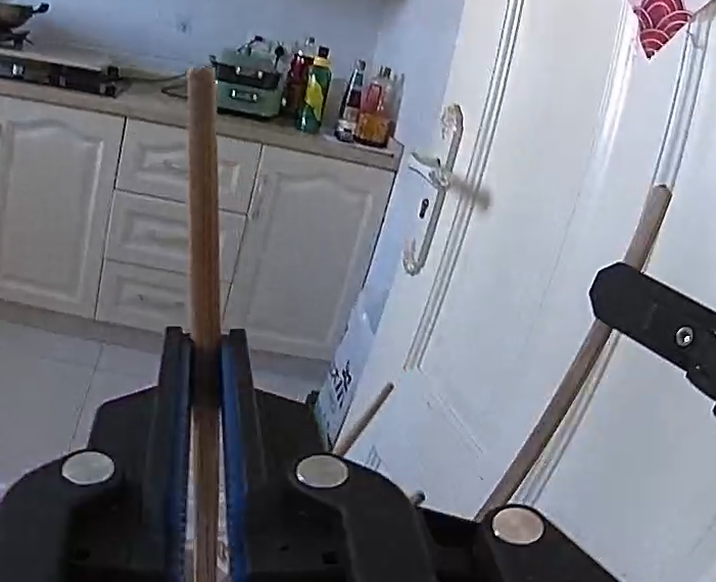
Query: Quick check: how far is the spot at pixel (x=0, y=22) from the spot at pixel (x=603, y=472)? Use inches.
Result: roughly 79.1 in
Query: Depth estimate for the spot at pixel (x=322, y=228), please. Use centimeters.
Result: roughly 189.0 cm
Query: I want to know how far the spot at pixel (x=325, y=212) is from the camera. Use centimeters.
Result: roughly 187.1 cm
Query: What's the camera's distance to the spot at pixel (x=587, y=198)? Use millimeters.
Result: roughly 619 mm
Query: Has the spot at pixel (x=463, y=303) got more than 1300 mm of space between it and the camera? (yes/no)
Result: no
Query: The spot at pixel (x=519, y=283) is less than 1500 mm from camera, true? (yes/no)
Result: yes
